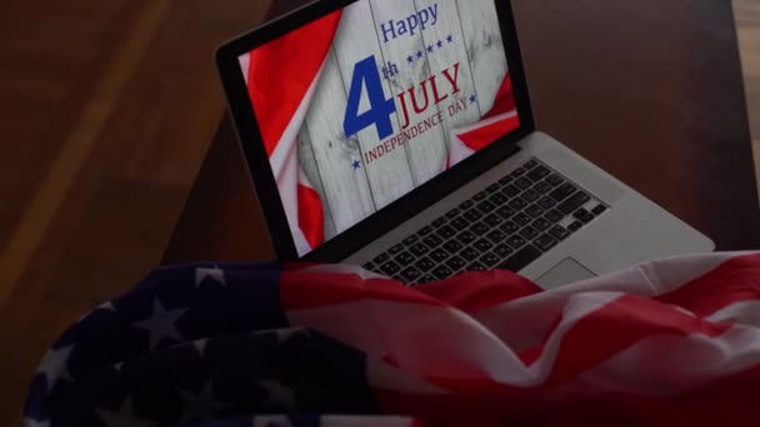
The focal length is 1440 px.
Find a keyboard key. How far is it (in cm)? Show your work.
Pixel: (520, 259)
Endpoints: (499, 267), (538, 250)
Size in pixels = √((538 - 499)² + (267 - 250)²) = 43 px
Actual size ≈ 4.3 cm
Distance from the camera = focal length × actual size / size in pixels = 1440 × 4.3 / 43 = 144.0 cm
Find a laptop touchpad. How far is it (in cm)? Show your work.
Pixel: (564, 274)
Endpoints: (536, 281), (588, 269)
Size in pixels = √((588 - 536)² + (281 - 269)²) = 53 px
Actual size ≈ 5.3 cm
Distance from the camera = focal length × actual size / size in pixels = 1440 × 5.3 / 53 = 144.0 cm
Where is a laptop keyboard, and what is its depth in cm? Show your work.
Pixel: (494, 229)
Endpoints: (366, 269), (586, 194)
Size in pixels = √((586 - 366)² + (269 - 194)²) = 232 px
Actual size ≈ 24.0 cm
Distance from the camera = focal length × actual size / size in pixels = 1440 × 24.0 / 232 = 149.0 cm
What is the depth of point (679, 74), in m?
1.648
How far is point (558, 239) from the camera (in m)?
1.473
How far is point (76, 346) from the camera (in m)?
1.271
